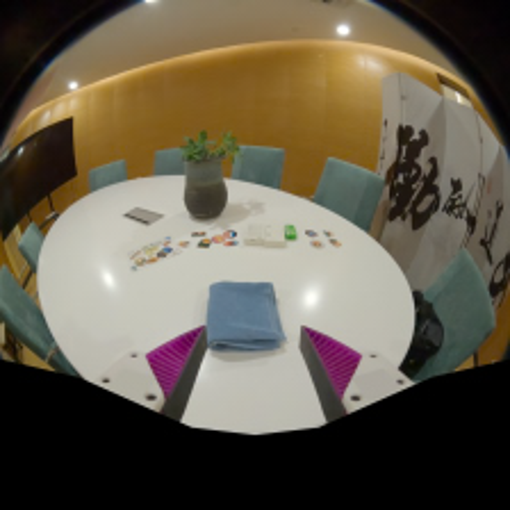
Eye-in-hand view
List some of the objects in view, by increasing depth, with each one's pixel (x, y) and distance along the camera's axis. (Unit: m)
folded blue towel: [240, 315]; 0.440 m
green plant: [199, 149]; 0.681 m
dark gray vase: [206, 194]; 0.798 m
gray notebook: [140, 215]; 0.949 m
teal chair: [351, 192]; 1.208 m
teal chair: [110, 174]; 1.582 m
teal chair: [256, 165]; 1.650 m
teal chair: [169, 160]; 1.749 m

